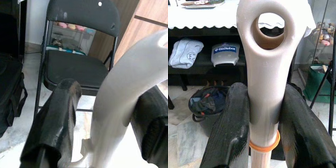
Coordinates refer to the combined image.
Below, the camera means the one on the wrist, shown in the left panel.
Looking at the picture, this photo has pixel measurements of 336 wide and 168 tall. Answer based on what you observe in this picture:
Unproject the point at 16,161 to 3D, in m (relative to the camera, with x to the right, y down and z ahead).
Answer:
(-0.324, 0.374, 0.680)

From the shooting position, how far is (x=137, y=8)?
0.92 metres

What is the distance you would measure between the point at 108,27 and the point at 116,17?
72 mm

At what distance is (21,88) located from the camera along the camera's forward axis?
0.85 meters

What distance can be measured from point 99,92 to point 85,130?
89.8cm

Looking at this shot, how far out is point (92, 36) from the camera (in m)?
1.20

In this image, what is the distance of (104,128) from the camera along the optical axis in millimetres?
83

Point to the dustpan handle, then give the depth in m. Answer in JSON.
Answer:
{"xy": [125, 91], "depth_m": 0.066}

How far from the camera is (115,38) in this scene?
0.82m

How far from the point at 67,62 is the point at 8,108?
38.1 cm

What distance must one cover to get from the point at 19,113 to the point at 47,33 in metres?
0.51

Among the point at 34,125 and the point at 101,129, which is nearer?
the point at 34,125

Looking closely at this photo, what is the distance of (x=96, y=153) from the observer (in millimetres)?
96

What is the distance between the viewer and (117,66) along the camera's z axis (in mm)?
74

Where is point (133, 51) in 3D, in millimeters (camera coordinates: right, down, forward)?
(24, -16, 70)

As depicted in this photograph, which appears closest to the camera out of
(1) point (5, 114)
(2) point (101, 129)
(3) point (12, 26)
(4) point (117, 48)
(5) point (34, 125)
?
(5) point (34, 125)

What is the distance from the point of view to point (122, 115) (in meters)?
0.07

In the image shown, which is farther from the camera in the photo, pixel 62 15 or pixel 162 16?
pixel 162 16
